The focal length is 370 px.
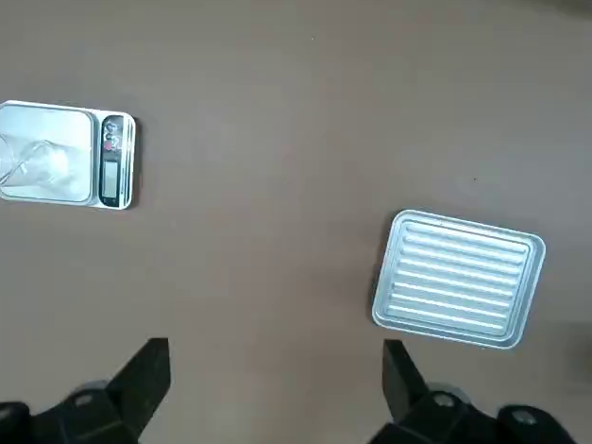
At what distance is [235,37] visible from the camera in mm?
563

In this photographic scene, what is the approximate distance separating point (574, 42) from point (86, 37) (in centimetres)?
75.2

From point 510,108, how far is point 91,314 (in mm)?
762

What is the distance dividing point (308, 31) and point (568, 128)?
1.444 feet

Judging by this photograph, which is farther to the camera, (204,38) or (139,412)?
(204,38)

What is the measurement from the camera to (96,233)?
1.958ft

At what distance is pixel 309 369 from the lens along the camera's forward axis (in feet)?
2.047

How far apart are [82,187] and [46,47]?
0.221 metres

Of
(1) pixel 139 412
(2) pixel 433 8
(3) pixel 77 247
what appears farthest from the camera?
(3) pixel 77 247

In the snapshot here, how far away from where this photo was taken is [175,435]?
638 mm

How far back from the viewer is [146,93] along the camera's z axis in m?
0.572

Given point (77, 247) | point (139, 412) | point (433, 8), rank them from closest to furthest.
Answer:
point (139, 412) → point (433, 8) → point (77, 247)

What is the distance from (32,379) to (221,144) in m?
0.520

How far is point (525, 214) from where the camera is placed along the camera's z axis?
0.594 m

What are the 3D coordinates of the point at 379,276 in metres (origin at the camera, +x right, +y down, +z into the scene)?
(0.137, 0.090, 0.604)

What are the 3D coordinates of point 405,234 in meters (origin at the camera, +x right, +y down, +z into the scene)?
(0.174, 0.020, 0.582)

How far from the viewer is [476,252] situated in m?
0.598

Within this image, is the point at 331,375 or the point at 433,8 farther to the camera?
the point at 331,375

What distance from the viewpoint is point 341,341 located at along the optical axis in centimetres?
61.8

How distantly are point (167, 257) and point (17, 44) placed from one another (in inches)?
15.59

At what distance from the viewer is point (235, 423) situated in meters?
0.635

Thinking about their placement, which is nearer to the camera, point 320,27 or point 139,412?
point 139,412

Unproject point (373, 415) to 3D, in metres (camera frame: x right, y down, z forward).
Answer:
(0.136, 0.339, 0.633)
